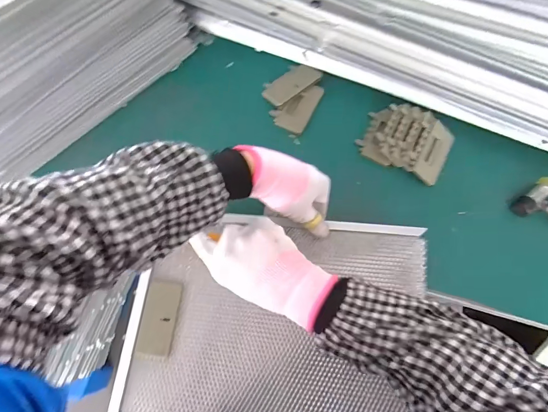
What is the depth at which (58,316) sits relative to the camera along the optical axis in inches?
8.04

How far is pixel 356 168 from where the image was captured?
0.534m

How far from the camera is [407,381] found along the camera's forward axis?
29.3 centimetres

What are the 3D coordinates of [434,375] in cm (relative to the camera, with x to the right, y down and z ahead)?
(13.0, 13.7, 27.5)

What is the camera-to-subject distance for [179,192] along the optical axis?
287mm

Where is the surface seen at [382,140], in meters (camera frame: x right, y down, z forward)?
(0.150, -0.090, 0.470)

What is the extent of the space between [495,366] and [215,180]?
10.63 inches

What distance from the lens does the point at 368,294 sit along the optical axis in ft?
1.042

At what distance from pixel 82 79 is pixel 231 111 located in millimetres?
206

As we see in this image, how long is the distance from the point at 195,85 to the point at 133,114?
0.348 feet

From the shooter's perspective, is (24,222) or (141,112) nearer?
(24,222)

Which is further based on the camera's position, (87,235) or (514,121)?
(514,121)

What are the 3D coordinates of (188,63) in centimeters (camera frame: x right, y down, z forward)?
(-13.6, -22.7, 54.4)

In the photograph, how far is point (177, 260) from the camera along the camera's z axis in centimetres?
43.5

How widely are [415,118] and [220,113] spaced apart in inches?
11.41

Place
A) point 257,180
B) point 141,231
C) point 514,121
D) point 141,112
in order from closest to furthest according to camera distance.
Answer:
point 141,231 → point 257,180 → point 514,121 → point 141,112

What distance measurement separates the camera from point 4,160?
449 millimetres

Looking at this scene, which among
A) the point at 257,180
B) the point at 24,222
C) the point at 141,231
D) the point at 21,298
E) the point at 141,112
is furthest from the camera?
the point at 141,112

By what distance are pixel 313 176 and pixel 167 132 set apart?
0.863 ft

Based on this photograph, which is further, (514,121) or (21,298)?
(514,121)

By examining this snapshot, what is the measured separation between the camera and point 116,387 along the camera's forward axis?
1.293ft

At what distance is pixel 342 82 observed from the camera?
0.519 metres

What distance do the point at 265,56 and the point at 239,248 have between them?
343mm
